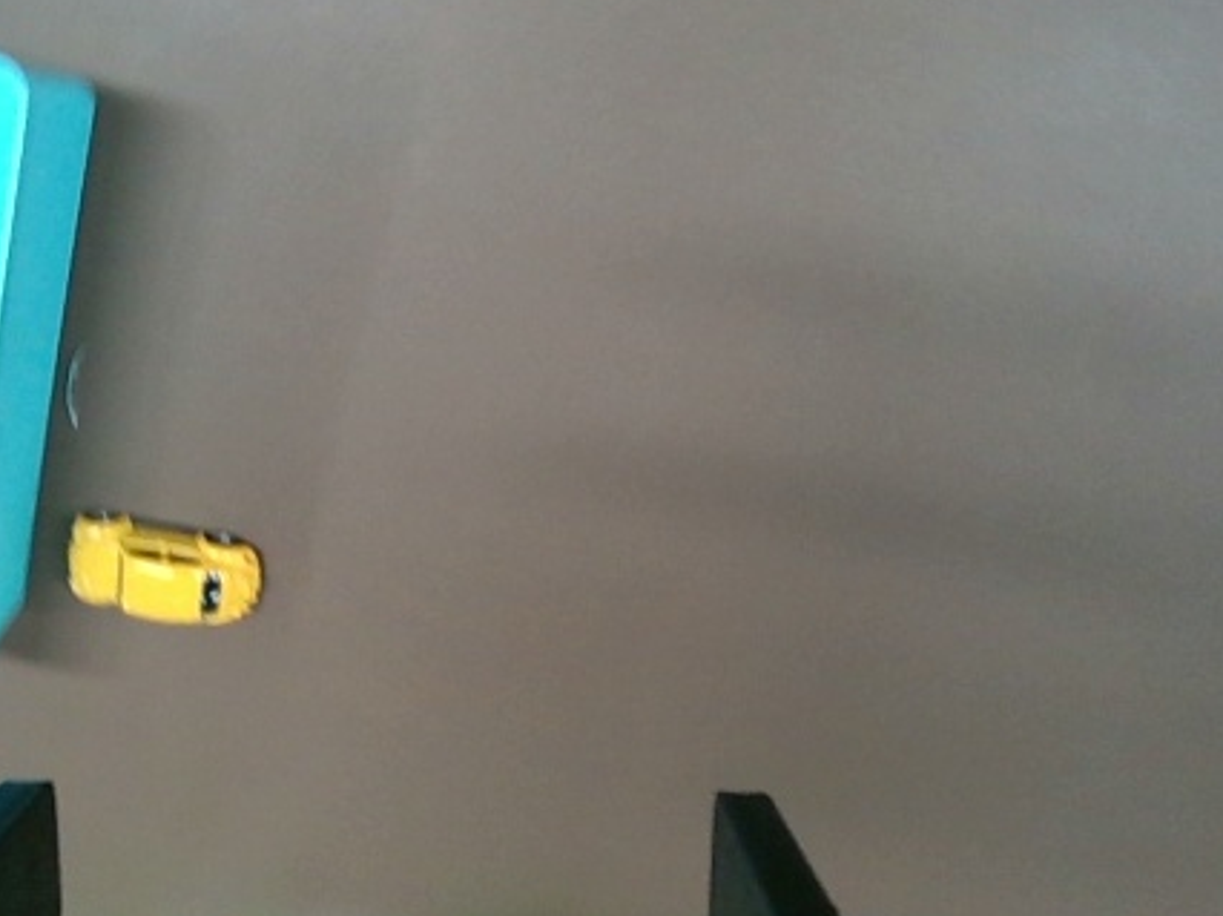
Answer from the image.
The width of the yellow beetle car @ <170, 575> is 49 millimeters.
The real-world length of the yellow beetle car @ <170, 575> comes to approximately 105 millimeters.
